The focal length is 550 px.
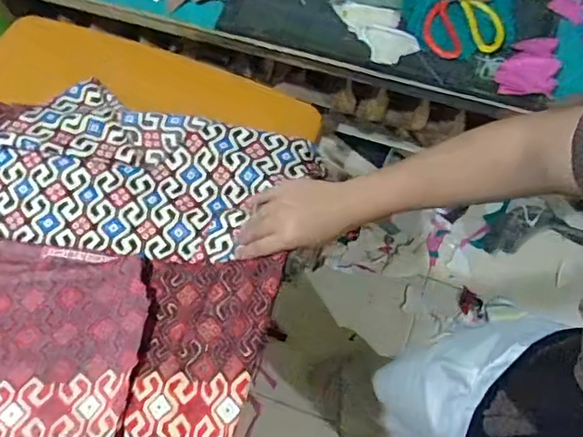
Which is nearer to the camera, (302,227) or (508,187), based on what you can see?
(508,187)

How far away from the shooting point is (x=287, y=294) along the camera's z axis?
1.32m

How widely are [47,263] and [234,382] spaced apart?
0.27 m

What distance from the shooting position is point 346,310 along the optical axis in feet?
4.34

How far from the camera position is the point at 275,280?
0.57 meters

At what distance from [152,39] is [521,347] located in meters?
0.86

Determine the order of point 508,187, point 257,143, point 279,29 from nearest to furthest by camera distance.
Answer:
point 508,187
point 257,143
point 279,29

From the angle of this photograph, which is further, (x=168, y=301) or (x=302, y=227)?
(x=168, y=301)

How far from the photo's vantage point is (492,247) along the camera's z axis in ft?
4.32

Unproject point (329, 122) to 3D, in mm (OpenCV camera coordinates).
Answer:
(88, -225, 1293)

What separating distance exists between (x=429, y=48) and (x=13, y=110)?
1.943 feet

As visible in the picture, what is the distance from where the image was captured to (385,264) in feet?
4.43

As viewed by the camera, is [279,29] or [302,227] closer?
[302,227]

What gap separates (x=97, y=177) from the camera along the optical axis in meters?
0.69

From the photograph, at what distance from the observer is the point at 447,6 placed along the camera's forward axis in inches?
33.83

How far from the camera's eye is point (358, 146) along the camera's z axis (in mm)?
1412

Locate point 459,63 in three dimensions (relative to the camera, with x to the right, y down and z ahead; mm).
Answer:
(259, -238, 839)

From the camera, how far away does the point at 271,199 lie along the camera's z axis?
59.9 cm

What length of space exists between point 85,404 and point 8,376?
0.296ft

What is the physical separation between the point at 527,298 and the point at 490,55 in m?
0.71

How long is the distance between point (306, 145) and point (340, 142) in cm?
72.3

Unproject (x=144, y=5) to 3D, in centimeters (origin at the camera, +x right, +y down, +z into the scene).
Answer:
(-24.6, -35.7, 94.9)

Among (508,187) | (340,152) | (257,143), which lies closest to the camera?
(508,187)
